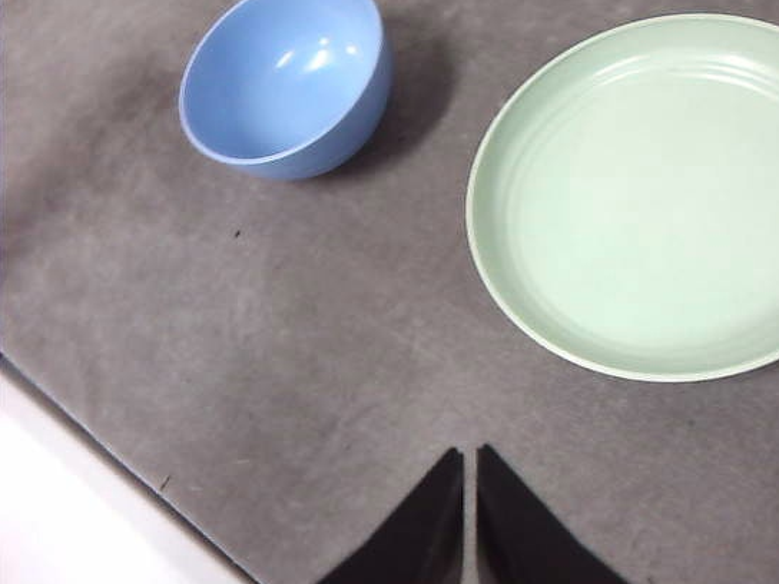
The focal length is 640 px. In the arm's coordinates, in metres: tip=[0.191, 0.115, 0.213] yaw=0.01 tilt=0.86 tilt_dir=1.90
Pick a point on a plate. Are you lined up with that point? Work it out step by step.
Plate: pixel (685, 193)
Going straight down, the gripper lands at: (612, 553)
Error right in the image ~ 0.053 m
Error up in the image ~ 0.172 m
Image right, in the arm's axes = (cos(yaw), sin(yaw)) = (cos(0.01), sin(0.01)) = (1.000, 0.010)
Image up, in the arm's axes = (-sin(yaw), cos(yaw)) = (-0.010, 1.000)
Move = error right * image right + error up * image up = 0.053 * (1.000, 0.010) + 0.172 * (-0.010, 1.000) = (0.051, 0.173) m
New position = tip + move = (0.191, 0.115) + (0.051, 0.173) = (0.242, 0.288) m
Length of the move = sqrt(0.051**2 + 0.173**2) = 0.180 m
Lined up (within 0.02 m)? 0.180 >= 0.02, so no
